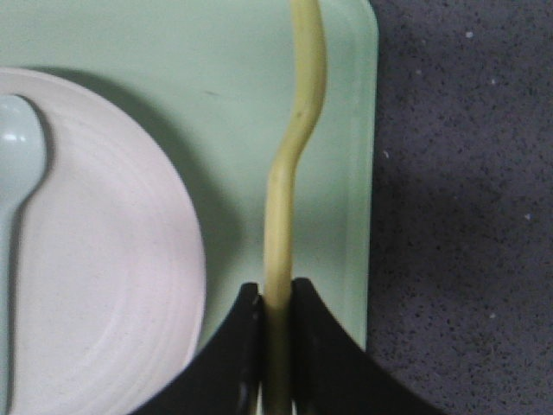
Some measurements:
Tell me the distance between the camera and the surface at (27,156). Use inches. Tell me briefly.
About 8.0 inches from the camera.
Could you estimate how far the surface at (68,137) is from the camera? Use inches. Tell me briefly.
Around 8.2 inches.
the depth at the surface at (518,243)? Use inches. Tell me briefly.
The surface at (518,243) sits about 8.7 inches away.
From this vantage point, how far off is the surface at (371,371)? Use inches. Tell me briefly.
Approximately 2.8 inches.
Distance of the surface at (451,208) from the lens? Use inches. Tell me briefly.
The surface at (451,208) sits about 8.7 inches away.
